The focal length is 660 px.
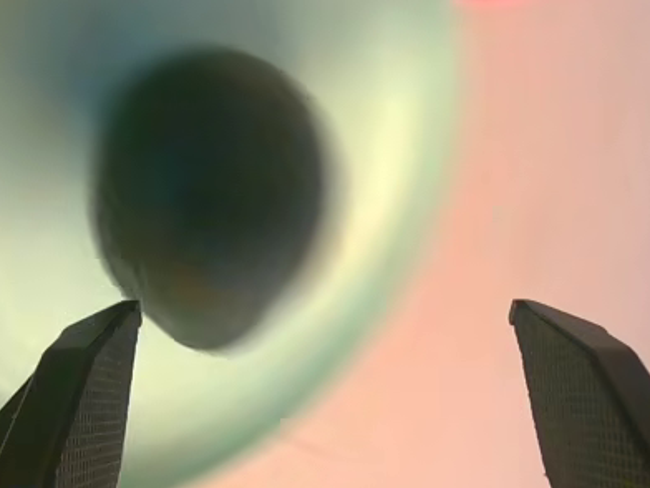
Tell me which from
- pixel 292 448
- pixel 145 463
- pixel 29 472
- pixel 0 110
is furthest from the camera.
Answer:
pixel 292 448

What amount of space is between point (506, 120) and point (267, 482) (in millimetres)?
196

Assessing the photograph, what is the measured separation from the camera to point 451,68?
9.45 inches

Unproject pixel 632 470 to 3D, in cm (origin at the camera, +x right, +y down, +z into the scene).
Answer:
(4.0, 3.0, 8.6)

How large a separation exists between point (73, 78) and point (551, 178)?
26.4 centimetres

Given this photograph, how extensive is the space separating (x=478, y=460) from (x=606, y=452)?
1.186 ft

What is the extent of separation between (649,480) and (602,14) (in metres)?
0.299

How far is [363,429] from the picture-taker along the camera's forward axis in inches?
12.83

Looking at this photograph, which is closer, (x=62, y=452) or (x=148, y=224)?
(x=62, y=452)

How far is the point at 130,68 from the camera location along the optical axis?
0.576ft

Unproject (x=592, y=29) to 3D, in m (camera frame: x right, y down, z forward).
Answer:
(0.127, -0.102, 0.329)

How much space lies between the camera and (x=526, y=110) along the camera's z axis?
0.315 metres

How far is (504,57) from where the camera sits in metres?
0.285

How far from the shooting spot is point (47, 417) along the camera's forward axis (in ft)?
0.280

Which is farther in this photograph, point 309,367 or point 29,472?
point 309,367

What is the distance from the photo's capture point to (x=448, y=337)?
0.347 meters

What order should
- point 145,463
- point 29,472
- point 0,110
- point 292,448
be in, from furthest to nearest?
point 292,448, point 145,463, point 0,110, point 29,472

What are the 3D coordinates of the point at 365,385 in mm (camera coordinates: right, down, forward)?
(19, 68, 311)

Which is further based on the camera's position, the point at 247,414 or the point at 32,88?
the point at 247,414

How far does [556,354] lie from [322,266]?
0.484ft

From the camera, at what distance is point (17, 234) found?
168 mm

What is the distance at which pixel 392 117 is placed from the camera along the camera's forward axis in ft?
0.797

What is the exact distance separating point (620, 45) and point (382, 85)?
0.608ft
